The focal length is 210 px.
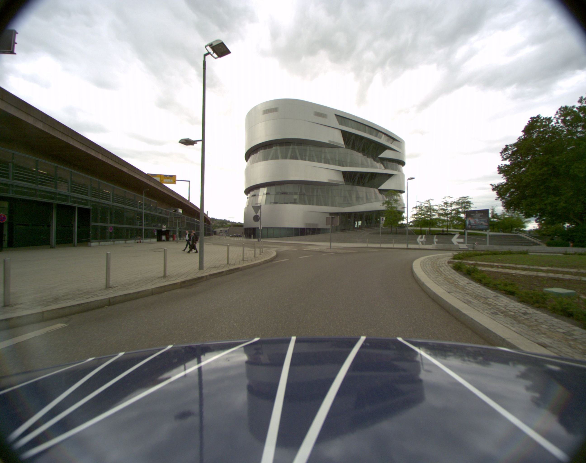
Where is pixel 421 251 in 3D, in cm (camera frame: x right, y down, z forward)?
(1199, 169, 1936)

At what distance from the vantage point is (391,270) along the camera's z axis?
8.69 meters

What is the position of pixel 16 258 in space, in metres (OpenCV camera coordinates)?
(-16.61, 1.47, 12.32)

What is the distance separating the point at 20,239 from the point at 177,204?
46027 millimetres

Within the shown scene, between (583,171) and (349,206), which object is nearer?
(583,171)

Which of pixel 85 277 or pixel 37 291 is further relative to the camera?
pixel 85 277

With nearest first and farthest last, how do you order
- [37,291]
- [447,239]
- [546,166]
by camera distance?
[37,291] < [546,166] < [447,239]

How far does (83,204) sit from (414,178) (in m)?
35.1

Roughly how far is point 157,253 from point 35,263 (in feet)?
21.8

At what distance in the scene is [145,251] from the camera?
1825 centimetres

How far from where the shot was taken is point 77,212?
68.7ft

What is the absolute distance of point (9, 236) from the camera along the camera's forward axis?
698 inches

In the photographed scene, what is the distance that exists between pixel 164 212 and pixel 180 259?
34007 mm

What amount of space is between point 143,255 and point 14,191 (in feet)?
32.0

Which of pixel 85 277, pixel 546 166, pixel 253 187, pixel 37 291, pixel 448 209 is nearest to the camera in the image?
pixel 37 291

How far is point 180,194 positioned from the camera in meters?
54.1

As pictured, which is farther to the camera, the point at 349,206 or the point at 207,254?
the point at 349,206

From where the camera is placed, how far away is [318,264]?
1057cm

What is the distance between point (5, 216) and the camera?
14725 millimetres

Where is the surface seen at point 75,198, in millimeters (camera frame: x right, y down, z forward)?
(-20630, -3354, 19406)

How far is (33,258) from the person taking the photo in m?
12.5

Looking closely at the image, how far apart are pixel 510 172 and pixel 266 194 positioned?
58.7 m

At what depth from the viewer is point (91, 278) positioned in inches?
281
